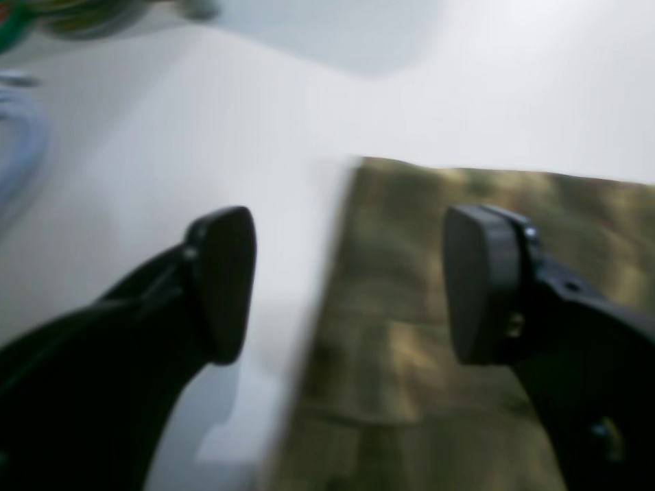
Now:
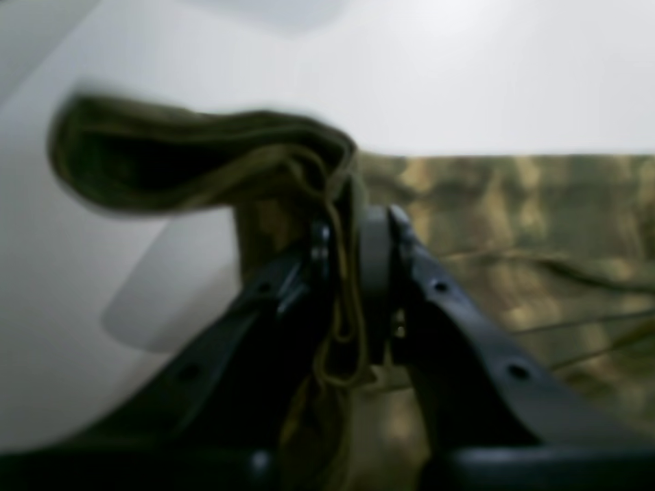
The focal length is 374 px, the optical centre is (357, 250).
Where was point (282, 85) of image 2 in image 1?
[360, 127]
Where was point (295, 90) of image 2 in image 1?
[375, 132]
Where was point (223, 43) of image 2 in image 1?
[300, 82]
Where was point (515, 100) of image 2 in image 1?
[638, 144]
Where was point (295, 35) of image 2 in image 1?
[377, 71]
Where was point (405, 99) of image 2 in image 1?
[499, 142]
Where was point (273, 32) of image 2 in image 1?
[352, 68]
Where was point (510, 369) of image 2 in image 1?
on the gripper
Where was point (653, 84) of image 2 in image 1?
out of view
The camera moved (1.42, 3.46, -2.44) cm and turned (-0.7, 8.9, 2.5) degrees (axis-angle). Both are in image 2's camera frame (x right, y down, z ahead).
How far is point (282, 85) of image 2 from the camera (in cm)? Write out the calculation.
Same point in image 1: (360, 127)
Lens distortion: small
Without the rotation = (360, 127) rotated by (0.7, -8.9, -2.5) degrees = (296, 122)
Disparity in y = 122 - 85 = 37 px
Pixels from centre = 122 - 250 = -128 px
Depth = (focal length × move down - pixels from centre × move ahead) / disparity = (374 × 3.46 - (-128) × (-2.44)) / 37 = (1294.04 - 312.32) / 37 = 981.72 / 37 = 26.5 cm
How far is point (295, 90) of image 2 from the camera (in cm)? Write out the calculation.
Same point in image 1: (375, 132)
Lens distortion: small
Without the rotation = (375, 132) rotated by (0.7, -8.9, -2.5) degrees = (311, 127)
Disparity in y = 127 - 90 = 37 px
Pixels from centre = 127 - 250 = -123 px
Depth = (focal length × move down - pixels from centre × move ahead) / disparity = (374 × 3.46 - (-123) × (-2.44)) / 37 = (1294.04 - 300.12) / 37 = 993.92 / 37 = 26.9 cm
